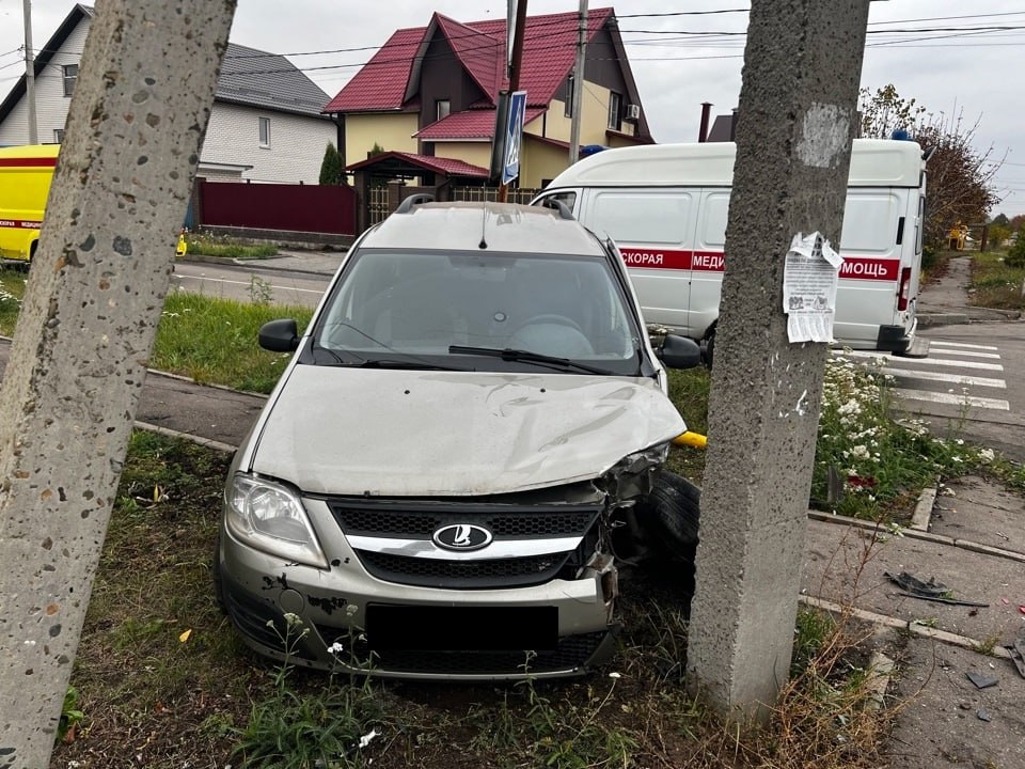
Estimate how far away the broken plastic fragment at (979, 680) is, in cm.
318.5
